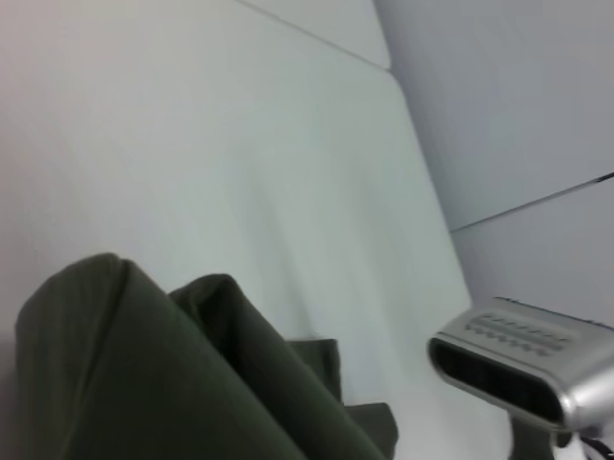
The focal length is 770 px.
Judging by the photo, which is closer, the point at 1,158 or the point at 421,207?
the point at 1,158

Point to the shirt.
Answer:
(176, 433)

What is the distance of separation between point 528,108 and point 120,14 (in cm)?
53.2

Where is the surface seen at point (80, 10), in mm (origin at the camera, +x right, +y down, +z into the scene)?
(-128, -124, 443)

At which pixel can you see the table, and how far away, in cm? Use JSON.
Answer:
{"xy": [150, 128], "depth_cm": 46.3}

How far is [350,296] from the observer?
24.39 inches

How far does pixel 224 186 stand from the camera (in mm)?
512

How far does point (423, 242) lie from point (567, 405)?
20.92 inches

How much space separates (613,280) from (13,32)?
66.9 centimetres

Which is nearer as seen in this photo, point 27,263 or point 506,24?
point 27,263

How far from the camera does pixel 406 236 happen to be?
2.538 feet

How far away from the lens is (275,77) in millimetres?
637

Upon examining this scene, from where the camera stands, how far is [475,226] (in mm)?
906

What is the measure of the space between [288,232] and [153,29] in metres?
0.168

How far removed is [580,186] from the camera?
849 millimetres

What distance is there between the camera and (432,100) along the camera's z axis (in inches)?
36.28

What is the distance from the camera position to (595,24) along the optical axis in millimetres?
832

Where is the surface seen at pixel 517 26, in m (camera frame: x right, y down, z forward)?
(0.232, -0.225, 0.871)
